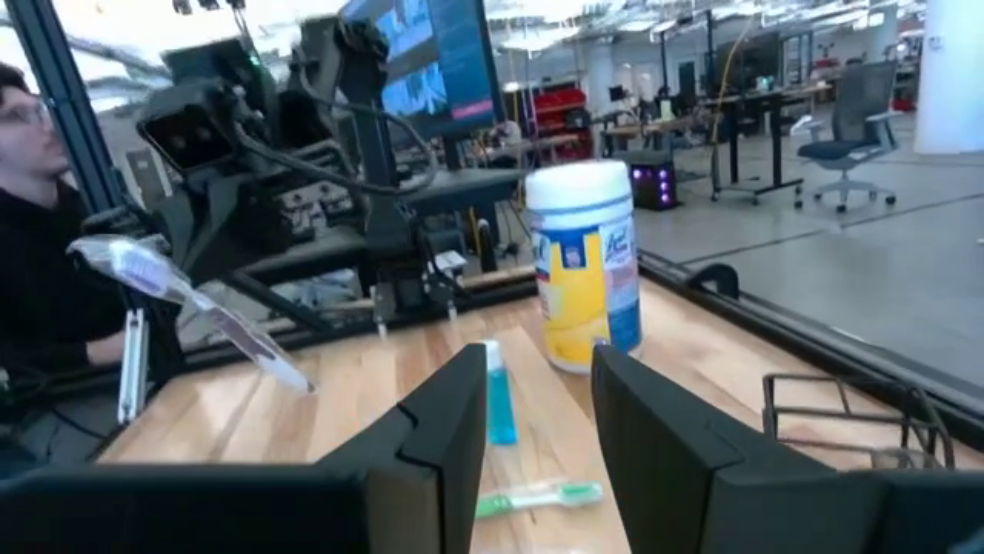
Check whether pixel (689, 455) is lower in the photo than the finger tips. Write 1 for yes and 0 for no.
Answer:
1
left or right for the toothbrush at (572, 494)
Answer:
right
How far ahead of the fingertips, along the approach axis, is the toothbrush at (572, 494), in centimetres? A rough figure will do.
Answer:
19 centimetres
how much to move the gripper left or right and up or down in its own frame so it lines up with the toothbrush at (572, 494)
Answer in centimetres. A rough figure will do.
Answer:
right: 5 centimetres and down: 22 centimetres
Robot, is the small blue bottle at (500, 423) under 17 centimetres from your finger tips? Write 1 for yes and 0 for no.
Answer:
0
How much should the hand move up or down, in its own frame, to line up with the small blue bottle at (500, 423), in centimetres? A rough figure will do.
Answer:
down: 22 centimetres
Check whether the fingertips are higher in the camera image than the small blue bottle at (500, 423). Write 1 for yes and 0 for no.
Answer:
1
